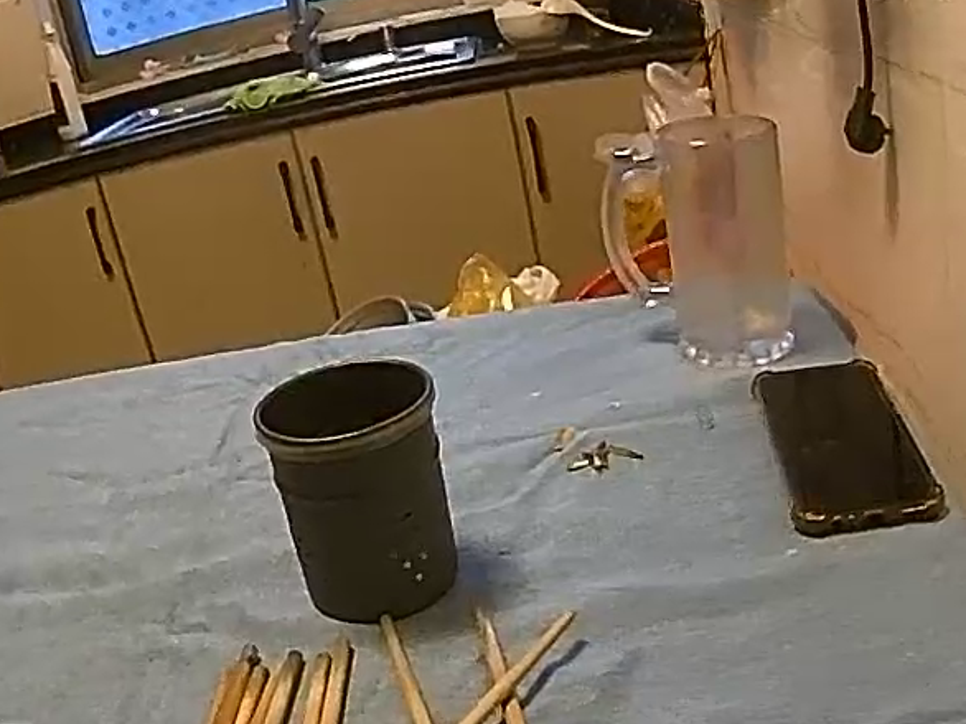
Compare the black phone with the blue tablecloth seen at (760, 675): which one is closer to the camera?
The blue tablecloth
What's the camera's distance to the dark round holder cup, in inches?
16.9 in
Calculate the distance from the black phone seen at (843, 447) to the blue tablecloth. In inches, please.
6.7 in
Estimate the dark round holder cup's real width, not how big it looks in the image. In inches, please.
2.8 in
